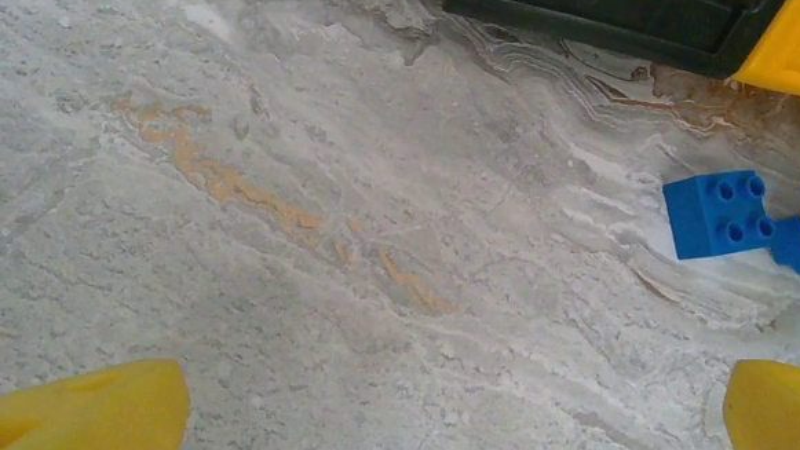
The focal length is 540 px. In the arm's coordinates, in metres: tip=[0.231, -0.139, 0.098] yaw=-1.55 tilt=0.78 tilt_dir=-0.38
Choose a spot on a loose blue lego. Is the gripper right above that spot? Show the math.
Loose blue lego: at (720, 213)
Spot straight below the gripper: (359, 363)
Error right in the image ≈ 0.132 m
Error up in the image ≈ 0.052 m
Image right, in the arm's axes = (cos(yaw), sin(yaw)) = (cos(-1.55), sin(-1.55)) = (0.021, -1.000)
Image up, in the arm's axes = (-sin(yaw), cos(yaw)) = (1.000, 0.021)
Move = error right × image right + error up × image up = 0.132 × (0.021, -1.000) + 0.052 × (1.000, 0.021) = (0.055, -0.131) m
Goal = tip + move = (0.231, -0.139) + (0.055, -0.131) = (0.286, -0.270) m
Distance to move = √(0.055² + (-0.131)²) = 0.142 m
Lined up (within 0.02 m)? 0.142 ≥ 0.02, so no
